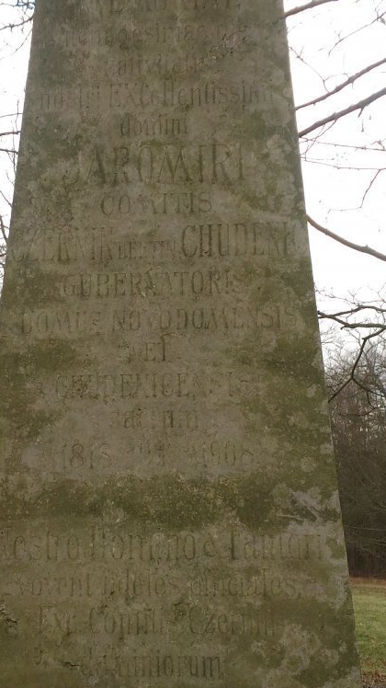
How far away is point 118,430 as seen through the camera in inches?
123

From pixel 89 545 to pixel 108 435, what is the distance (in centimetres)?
37

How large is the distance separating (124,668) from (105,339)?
1.10 metres

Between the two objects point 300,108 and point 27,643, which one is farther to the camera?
point 300,108

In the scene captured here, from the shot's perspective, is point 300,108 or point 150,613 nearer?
point 150,613

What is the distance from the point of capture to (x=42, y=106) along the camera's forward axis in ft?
11.1

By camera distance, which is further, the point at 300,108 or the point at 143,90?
the point at 300,108

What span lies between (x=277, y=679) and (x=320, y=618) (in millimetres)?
238

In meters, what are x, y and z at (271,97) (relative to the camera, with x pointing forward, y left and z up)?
(3.34, -0.29, 0.90)

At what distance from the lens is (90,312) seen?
3226 mm

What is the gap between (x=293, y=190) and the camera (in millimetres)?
3273

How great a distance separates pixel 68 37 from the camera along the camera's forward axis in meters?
3.43

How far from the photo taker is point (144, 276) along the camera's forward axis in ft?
10.6

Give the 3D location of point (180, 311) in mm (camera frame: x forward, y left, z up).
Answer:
(3205, 44, 114)

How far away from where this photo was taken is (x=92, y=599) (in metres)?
3.02

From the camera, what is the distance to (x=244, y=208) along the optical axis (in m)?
3.27

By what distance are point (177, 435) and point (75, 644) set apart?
2.50 ft

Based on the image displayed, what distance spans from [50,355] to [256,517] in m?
0.90

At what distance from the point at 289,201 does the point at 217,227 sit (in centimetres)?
27

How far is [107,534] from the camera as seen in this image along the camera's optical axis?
121 inches

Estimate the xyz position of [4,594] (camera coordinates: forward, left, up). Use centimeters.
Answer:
(304, 63, -84)
